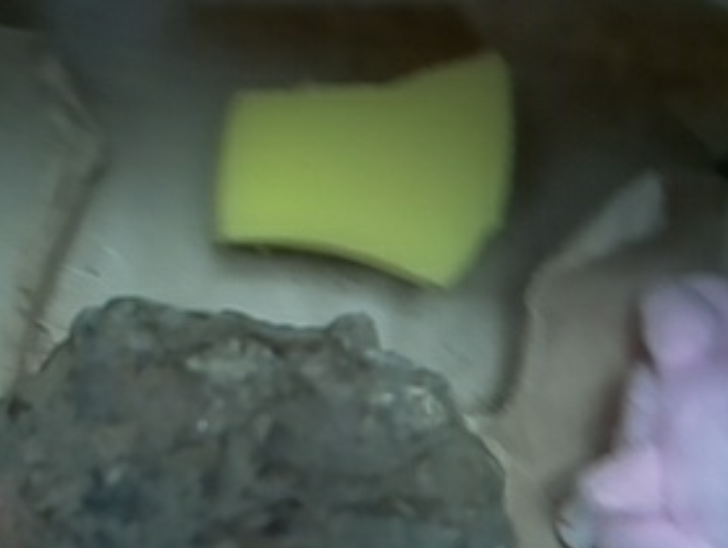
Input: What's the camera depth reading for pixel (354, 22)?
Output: 20.0 cm
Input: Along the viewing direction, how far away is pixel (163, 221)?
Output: 19.2 cm
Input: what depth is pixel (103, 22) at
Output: 19.1 cm
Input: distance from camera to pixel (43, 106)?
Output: 18.8 cm
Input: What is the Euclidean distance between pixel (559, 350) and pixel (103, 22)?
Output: 12.6 cm
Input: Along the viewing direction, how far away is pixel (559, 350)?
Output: 20.8 cm
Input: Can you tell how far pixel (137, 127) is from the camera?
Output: 19.3 cm
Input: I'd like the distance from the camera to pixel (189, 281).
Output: 19.1 cm
